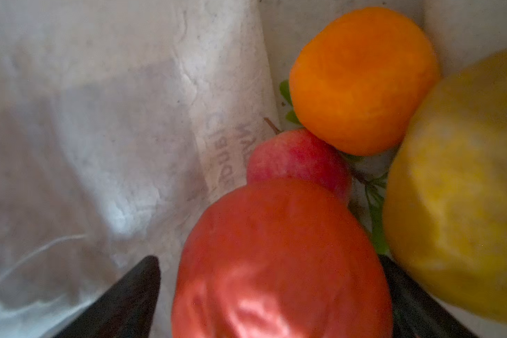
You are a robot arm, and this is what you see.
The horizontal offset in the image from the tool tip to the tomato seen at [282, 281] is 0.006 metres to the right.
